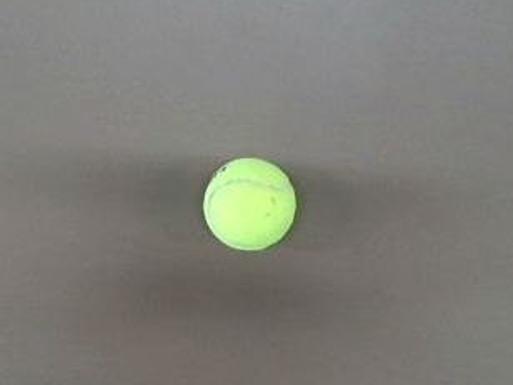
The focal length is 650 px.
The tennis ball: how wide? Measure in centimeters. about 6.5 cm
